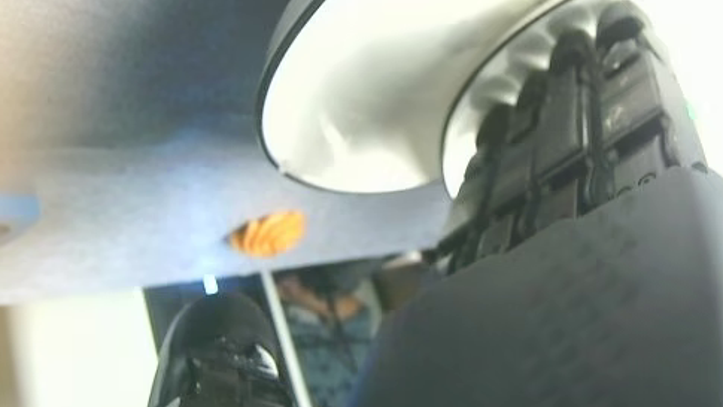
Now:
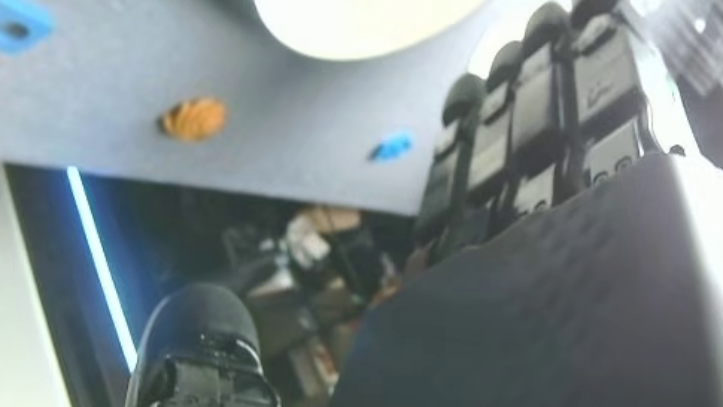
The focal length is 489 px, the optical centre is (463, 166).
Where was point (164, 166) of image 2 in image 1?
[248, 264]
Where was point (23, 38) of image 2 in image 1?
[6, 232]
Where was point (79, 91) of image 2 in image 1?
[118, 240]
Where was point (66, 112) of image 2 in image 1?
[111, 256]
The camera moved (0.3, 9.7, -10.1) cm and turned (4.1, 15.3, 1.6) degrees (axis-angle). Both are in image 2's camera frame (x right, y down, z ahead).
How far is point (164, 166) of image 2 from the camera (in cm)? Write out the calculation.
Match in image 1: (248, 264)
Lens distortion: small
Without the rotation = (248, 264) rotated by (-4.1, -15.3, -1.6) degrees = (64, 332)
Parallax in y = 332 - 166 = 166 px
Pixels from centre = 332 - 166 = 166 px
Depth = (focal length * move down - pixels from centre * move ahead) / parallax = (489 * 9.7 - 166 * (-10.1)) / 166 = (4743.3 - (-1676.6)) / 166 = 6419.9 / 166 = 38.7 cm
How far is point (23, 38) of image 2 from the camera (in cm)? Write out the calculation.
Match in image 1: (6, 232)
Lens distortion: small
Without the rotation = (6, 232) rotated by (-4.1, -15.3, -1.6) degrees = (-340, 322)
Parallax in x = -340 - 23 = -363 px
Pixels from centre = -340 - 463 = -803 px
Depth = (focal length * move right - pixels from centre * move ahead) / parallax = (489 * 0.3 - (-803) * (-10.1)) / (-363) = (146.7 - 8110.3) / (-363) = -7963.6 / (-363) = 21.9 cm
